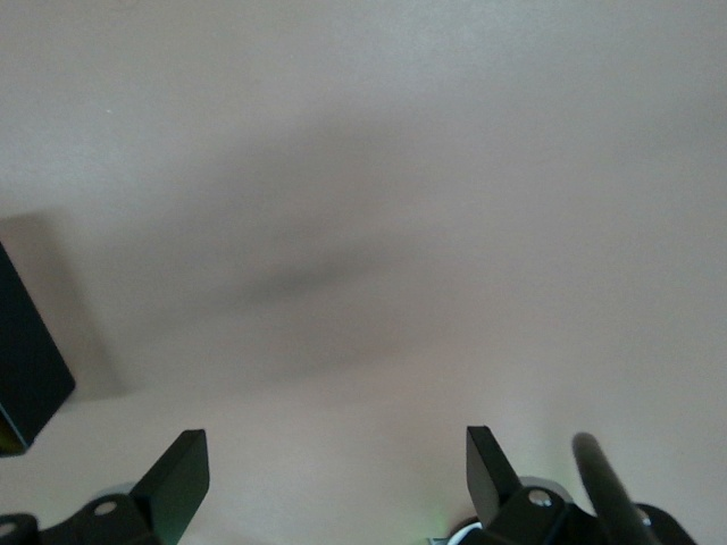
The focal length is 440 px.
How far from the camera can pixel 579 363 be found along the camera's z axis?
1.730 ft

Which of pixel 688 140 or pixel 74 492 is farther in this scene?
pixel 74 492

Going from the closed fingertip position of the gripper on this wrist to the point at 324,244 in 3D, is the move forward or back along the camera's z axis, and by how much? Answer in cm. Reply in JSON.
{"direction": "forward", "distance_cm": 31.6}

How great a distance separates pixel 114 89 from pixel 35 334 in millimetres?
304

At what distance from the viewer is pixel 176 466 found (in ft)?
0.408

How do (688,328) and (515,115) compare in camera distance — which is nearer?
(515,115)

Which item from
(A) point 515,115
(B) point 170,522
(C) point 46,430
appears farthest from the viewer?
(C) point 46,430

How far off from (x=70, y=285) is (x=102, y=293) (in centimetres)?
3.8

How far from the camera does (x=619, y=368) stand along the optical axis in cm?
52.7

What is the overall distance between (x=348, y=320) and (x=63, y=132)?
0.358m

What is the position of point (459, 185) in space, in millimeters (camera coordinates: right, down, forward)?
(94, -90, 446)

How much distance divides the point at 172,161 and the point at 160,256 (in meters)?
0.110

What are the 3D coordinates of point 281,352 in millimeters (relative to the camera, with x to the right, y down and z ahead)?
(-105, 96, 542)

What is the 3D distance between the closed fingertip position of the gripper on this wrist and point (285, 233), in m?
0.338

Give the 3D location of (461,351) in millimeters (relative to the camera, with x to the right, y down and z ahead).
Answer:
(114, 93, 528)

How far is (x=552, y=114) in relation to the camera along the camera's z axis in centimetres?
41.4

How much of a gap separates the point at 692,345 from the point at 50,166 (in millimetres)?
742

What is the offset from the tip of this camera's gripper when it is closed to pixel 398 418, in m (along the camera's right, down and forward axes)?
(0.052, 0.129, 0.412)

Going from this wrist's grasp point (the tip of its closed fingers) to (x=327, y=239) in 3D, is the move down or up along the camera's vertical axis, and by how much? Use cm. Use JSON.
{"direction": "up", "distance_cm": 9.8}

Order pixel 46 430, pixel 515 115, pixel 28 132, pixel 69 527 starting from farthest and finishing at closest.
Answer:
pixel 46 430 > pixel 28 132 > pixel 515 115 > pixel 69 527

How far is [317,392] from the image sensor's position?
564mm

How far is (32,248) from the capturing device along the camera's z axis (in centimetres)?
49.8

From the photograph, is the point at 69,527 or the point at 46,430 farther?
the point at 46,430

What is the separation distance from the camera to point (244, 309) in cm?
51.9

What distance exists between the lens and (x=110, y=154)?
0.450m

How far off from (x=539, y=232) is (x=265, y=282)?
0.305 metres

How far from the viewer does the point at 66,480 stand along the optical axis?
660 millimetres
